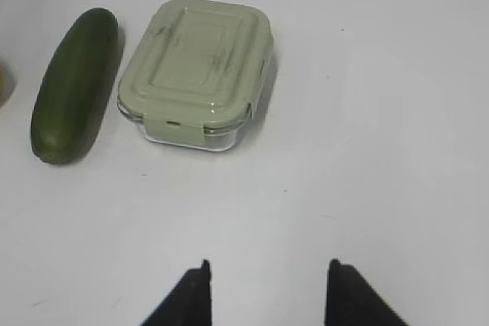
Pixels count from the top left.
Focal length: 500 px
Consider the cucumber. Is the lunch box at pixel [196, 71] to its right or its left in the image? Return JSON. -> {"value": "right"}
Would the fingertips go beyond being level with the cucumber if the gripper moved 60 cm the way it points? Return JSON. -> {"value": true}
